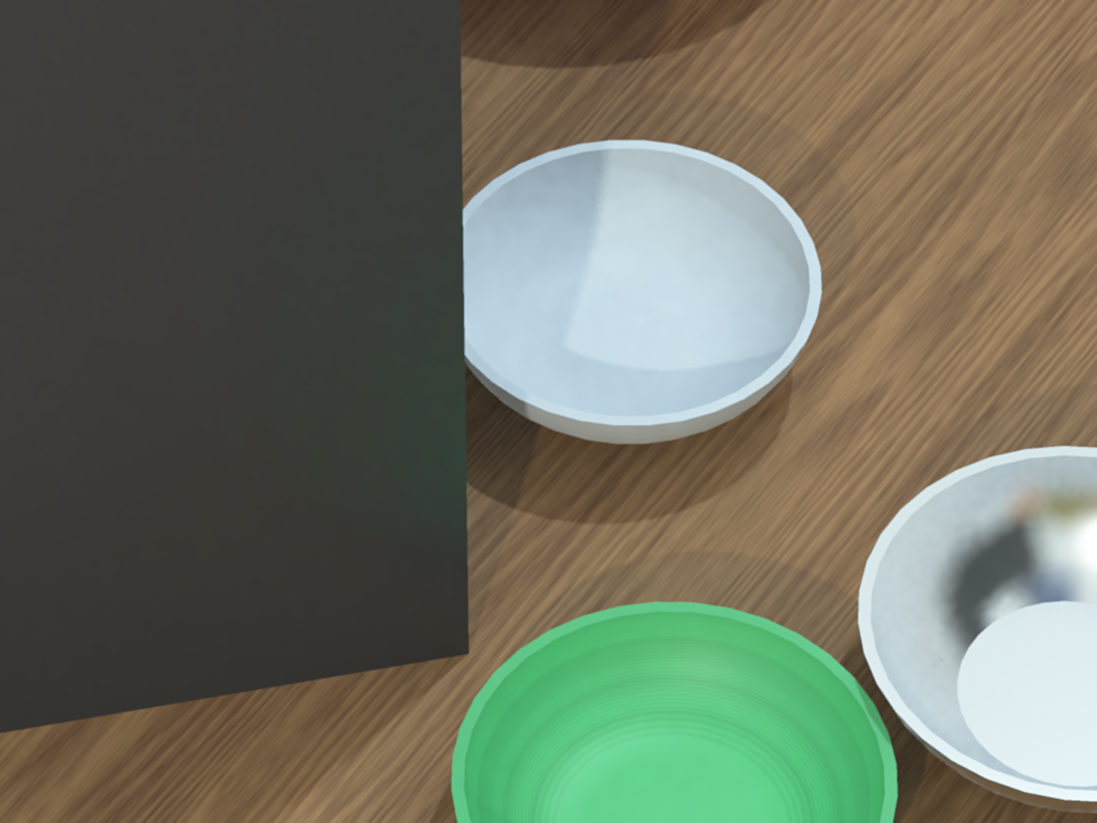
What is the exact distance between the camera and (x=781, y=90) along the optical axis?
137.5 centimetres

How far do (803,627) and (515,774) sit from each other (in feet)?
0.297

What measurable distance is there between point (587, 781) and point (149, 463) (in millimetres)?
139

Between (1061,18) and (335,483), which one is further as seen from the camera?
(1061,18)

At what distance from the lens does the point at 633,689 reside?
122.7cm

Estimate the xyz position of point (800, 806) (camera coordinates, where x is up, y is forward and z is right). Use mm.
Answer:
(-96, 1210, 61)

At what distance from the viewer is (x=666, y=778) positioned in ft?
3.993

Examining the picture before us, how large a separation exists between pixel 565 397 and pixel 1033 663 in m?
0.145

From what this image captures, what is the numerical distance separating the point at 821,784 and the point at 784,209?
17.2 cm

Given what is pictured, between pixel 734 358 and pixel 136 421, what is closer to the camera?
pixel 136 421

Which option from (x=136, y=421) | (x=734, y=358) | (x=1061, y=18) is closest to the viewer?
(x=136, y=421)

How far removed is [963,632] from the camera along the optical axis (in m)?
1.244

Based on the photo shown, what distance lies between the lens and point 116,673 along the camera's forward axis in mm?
1222

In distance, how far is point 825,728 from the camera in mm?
1214

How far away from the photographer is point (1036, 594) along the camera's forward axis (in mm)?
1253

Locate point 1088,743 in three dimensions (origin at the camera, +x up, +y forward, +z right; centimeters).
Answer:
(-8.1, 122.4, 13.2)

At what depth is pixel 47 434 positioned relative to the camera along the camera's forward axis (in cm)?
115.0

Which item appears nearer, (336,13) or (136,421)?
(336,13)

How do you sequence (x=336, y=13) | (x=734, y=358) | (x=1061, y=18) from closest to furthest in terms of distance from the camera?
(x=336, y=13) < (x=734, y=358) < (x=1061, y=18)

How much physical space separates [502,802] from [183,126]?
0.207m

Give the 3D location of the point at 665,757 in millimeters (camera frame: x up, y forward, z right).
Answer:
(-85, 1221, 29)

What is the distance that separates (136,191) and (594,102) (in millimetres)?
296

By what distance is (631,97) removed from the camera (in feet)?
4.504
